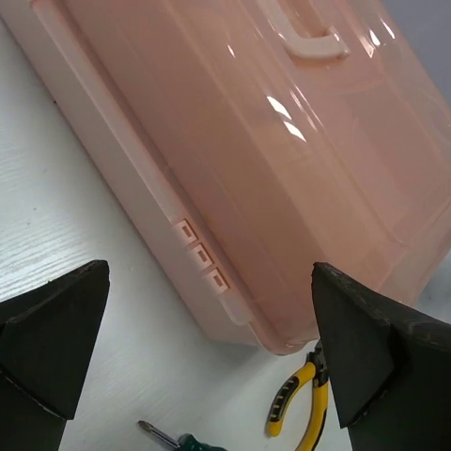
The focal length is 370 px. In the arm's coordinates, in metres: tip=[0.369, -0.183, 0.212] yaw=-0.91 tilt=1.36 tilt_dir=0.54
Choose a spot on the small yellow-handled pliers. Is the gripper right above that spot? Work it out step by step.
Small yellow-handled pliers: at (315, 370)
Spot straight below the gripper: (98, 336)
Offset right in the picture ≈ 0.227 m
Offset up in the picture ≈ -0.017 m
Picture right, in the arm's axes = (cos(yaw), sin(yaw)) = (cos(-0.91), sin(-0.91)) = (0.614, -0.790)
Picture up, in the arm's axes = (-sin(yaw), cos(yaw)) = (0.790, 0.614)
Move = offset right · picture right + offset up · picture up = 0.227 · (0.614, -0.790) + (-0.017) · (0.790, 0.614) = (0.126, -0.190) m
New position = tip + move = (0.369, -0.183) + (0.126, -0.190) = (0.495, -0.373) m
Distance to move = √(0.126² + (-0.190)²) = 0.228 m
Lined up (within 0.02 m)? 0.228 ≥ 0.02, so no
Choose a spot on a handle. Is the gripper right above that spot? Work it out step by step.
Handle: at (289, 389)
Spot straight below the gripper: (98, 336)
Offset right in the picture ≈ 0.192 m
Offset up in the picture ≈ -0.037 m
Picture right, in the arm's axes = (cos(yaw), sin(yaw)) = (cos(-0.91), sin(-0.91)) = (0.614, -0.790)
Picture up, in the arm's axes = (-sin(yaw), cos(yaw)) = (0.790, 0.614)
Move = offset right · picture right + offset up · picture up = 0.192 · (0.614, -0.790) + (-0.037) · (0.790, 0.614) = (0.089, -0.174) m
New position = tip + move = (0.369, -0.183) + (0.089, -0.174) = (0.458, -0.357) m
Distance to move = √(0.089² + (-0.174)²) = 0.195 m
Lined up (within 0.02 m)? 0.195 ≥ 0.02, so no
